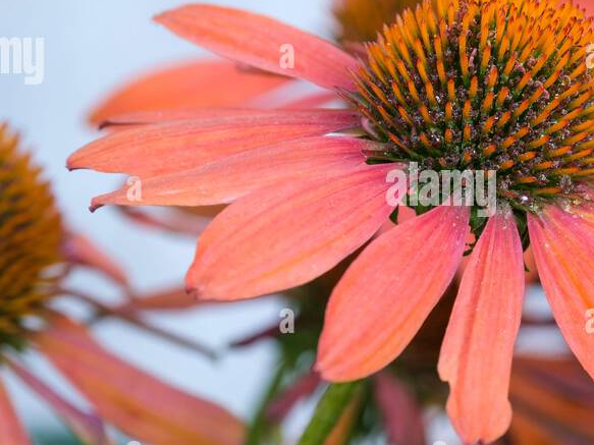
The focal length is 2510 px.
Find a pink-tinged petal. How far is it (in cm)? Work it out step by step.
Position in the image: (239, 175)
Edge pixels: (90, 207), (362, 150)
Size in pixels = √((362 − 90)² + (207 − 150)²) = 278 px
Real size ≈ 3.2 cm
Depth = focal length × real size ÷ size in pixels = 2510 × 3.2 ÷ 278 = 28.9 cm
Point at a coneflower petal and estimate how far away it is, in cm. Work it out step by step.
Position in the image: (483, 334)
Edge pixels: (469, 441), (500, 212)
Size in pixels = √((500 − 469)² + (441 − 212)²) = 231 px
Real size ≈ 2.6 cm
Depth = focal length × real size ÷ size in pixels = 2510 × 2.6 ÷ 231 = 28.3 cm
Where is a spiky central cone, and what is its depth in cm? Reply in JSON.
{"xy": [497, 93], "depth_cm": 30.6}
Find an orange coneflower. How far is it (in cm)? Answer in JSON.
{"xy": [445, 130], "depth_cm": 30.2}
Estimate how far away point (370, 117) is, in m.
0.31
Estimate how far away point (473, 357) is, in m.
0.28
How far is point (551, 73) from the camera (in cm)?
30.9
